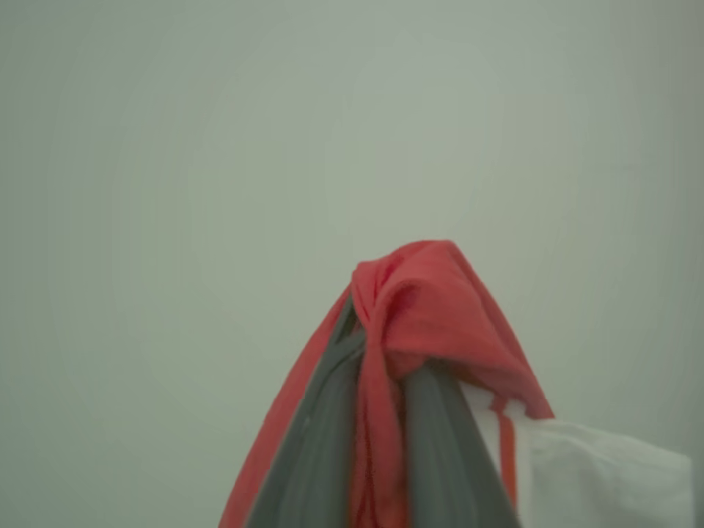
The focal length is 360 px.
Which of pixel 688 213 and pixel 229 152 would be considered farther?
pixel 688 213

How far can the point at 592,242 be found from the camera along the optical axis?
0.490 meters

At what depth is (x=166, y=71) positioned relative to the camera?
0.488 metres

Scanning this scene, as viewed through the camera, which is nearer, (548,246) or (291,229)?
(291,229)

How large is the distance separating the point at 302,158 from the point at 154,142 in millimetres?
177

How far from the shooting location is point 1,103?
463mm

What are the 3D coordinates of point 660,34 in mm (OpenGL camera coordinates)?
(486, 366, -518)

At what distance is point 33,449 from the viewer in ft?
1.211

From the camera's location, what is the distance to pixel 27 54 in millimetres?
471

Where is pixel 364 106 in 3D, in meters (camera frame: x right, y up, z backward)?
(0.018, 0.211, -0.485)

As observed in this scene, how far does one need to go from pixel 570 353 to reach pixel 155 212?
1.849 feet

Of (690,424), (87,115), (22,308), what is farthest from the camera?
(690,424)

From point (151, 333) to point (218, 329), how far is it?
0.070 metres

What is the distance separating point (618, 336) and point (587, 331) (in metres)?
0.062

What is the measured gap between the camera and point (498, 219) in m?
0.469

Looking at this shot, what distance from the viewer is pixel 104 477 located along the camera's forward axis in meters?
0.378

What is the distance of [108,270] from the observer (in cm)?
39.4

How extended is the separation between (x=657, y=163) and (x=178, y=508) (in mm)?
805

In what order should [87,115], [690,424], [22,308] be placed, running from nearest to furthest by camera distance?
[22,308]
[87,115]
[690,424]

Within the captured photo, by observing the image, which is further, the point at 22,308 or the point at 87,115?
the point at 87,115

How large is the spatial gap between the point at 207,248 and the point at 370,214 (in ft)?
0.634

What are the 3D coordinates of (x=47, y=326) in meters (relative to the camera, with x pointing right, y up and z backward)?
(-0.319, -0.066, -0.380)

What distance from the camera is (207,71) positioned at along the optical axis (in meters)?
0.490
